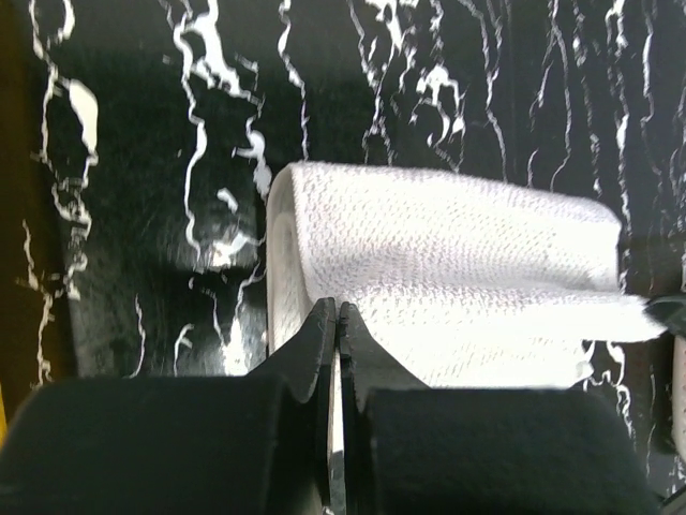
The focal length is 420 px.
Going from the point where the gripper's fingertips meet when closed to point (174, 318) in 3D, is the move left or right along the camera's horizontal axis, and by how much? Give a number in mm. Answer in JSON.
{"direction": "left", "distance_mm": 74}

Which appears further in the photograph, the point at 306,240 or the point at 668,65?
the point at 668,65

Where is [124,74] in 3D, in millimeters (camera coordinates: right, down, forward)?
(-90, -76, 169)

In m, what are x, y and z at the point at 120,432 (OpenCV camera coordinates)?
(-0.017, 0.013, 0.032)

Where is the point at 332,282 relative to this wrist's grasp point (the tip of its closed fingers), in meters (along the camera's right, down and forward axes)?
(-0.003, -0.011, 0.022)

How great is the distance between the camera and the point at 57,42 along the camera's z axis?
6.20 inches

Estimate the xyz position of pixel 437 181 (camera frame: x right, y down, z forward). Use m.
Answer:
(0.047, -0.040, 0.209)

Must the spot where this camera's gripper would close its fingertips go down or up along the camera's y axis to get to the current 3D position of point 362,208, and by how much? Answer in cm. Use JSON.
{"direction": "up", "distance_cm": 4.3}

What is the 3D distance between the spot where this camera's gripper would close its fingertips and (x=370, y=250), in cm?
4.7

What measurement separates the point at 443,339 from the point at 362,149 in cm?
10.6

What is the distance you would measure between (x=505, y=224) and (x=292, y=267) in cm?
12.5

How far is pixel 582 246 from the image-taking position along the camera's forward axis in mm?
268

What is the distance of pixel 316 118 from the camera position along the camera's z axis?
0.686ft

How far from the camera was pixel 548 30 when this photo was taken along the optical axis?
0.931 ft

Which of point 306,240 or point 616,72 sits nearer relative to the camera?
point 306,240

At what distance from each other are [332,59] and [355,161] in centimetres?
5.2

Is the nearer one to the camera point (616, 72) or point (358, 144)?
point (358, 144)

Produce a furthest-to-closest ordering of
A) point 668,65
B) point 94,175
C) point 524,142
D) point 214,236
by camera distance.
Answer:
1. point 668,65
2. point 524,142
3. point 214,236
4. point 94,175

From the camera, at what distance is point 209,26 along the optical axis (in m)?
0.182

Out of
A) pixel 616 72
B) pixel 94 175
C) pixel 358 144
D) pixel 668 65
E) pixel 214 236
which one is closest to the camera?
pixel 94 175

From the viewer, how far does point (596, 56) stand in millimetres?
310

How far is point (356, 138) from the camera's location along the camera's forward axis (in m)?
0.220

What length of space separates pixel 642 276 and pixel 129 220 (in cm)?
40.0

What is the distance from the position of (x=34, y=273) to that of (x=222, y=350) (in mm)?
81

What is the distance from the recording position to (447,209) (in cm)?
21.1

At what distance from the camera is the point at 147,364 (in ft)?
0.593

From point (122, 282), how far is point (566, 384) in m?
0.286
